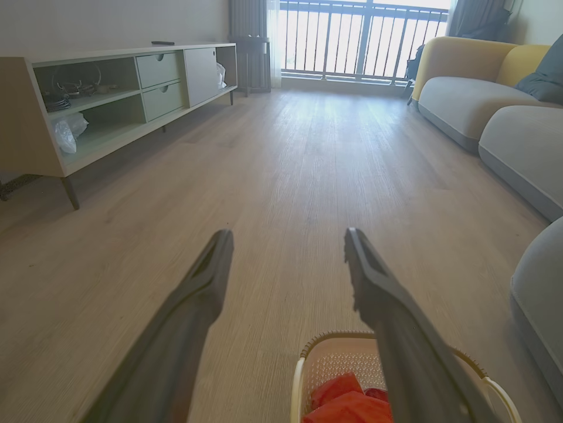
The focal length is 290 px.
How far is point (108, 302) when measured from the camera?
2.382 ft

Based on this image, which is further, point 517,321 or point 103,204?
point 103,204

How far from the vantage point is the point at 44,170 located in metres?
0.930

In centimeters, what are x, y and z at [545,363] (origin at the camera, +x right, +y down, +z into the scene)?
(50.0, 29.1, 50.4)

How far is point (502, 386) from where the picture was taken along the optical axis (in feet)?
1.801

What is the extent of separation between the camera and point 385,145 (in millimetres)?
1729

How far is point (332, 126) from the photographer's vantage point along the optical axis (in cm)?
205.2

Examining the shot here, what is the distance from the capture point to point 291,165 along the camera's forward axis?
4.734ft

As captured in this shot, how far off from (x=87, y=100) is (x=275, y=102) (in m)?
1.807

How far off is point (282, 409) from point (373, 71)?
11.352 feet

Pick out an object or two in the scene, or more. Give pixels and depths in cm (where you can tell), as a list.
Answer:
- basket [334, 359]: 50.2 cm
- low TV cabinet [100, 106]

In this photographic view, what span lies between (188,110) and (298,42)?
6.859 ft

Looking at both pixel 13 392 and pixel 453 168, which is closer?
pixel 13 392

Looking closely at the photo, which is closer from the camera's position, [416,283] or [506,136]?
[416,283]

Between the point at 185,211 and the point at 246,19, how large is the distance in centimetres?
265.9

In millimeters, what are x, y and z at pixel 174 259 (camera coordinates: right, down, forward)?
(-309, 140, 856)

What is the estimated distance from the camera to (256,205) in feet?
3.668

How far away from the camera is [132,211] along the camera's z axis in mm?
1070
